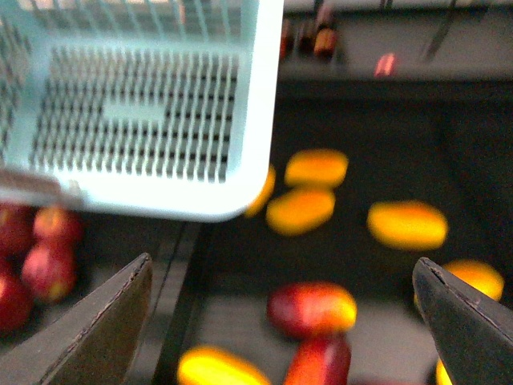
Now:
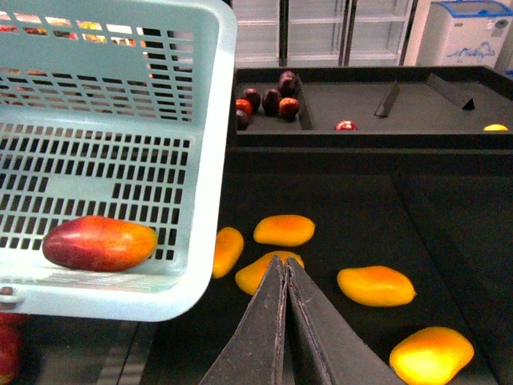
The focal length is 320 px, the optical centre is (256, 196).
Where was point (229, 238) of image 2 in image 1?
hidden
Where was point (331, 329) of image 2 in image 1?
on the gripper
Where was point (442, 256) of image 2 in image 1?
[481, 196]
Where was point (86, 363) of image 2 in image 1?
hidden
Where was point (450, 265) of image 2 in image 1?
[489, 205]
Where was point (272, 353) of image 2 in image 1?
on the gripper
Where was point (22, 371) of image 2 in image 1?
[77, 280]
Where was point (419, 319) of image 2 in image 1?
[449, 255]
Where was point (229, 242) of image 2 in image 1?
hidden
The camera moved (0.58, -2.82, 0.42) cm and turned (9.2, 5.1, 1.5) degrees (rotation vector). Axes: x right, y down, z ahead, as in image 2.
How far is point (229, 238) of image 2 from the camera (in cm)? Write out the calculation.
In image 1: hidden, so can't triangulate
Depth ~ 60.6 cm
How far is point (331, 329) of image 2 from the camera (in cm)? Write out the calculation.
In image 1: it moves with the camera, so can't triangulate
Depth ~ 6.8 cm
